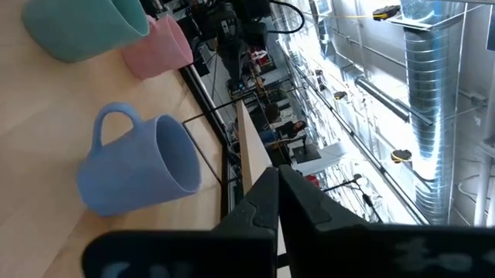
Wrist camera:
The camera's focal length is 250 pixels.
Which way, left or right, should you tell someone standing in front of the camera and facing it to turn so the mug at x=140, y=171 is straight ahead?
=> right
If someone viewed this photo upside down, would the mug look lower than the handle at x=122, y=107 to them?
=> no
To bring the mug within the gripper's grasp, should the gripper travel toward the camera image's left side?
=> yes
